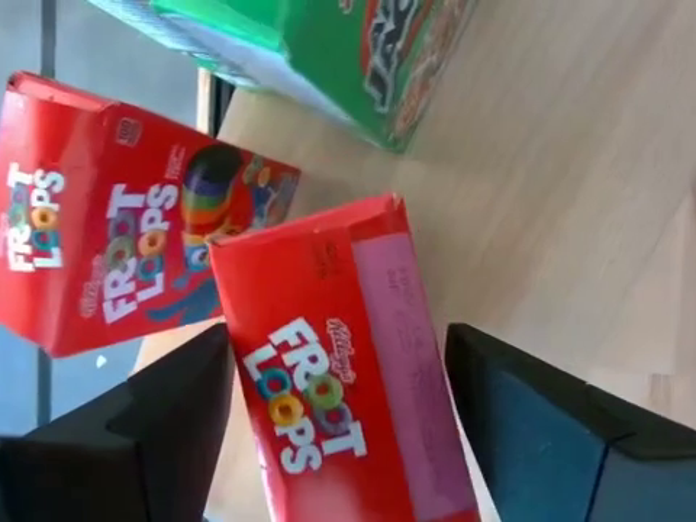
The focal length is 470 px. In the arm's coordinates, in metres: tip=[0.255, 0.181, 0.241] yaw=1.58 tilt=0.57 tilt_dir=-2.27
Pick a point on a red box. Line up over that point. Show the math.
Red box: at (337, 361)
Going straight down, the gripper lands at: (348, 347)
Offset right in the picture ≈ 0.005 m (measured in the arm's xy plane; from this camera angle, the point appears left of the landing spot)
Offset up in the picture ≈ 0.000 m
Picture right, in the arm's axes = (cos(yaw), sin(yaw)) = (cos(1.58), sin(1.58)) = (-0.009, 1.000)
Picture up, in the arm's axes = (-sin(yaw), cos(yaw)) = (-1.000, -0.009)
Move = offset right * picture right + offset up * picture up = 0.005 * (-0.009, 1.000) + 0.000 * (-1.000, -0.009) = (0.000, 0.005) m
Target = tip + move = (0.255, 0.181) + (0.000, 0.005) = (0.255, 0.186) m
Length of the move = sqrt(0.000^2 + 0.005^2) = 0.005 m
Already lined up (within 0.02 m)? 0.005 < 0.02, so yes
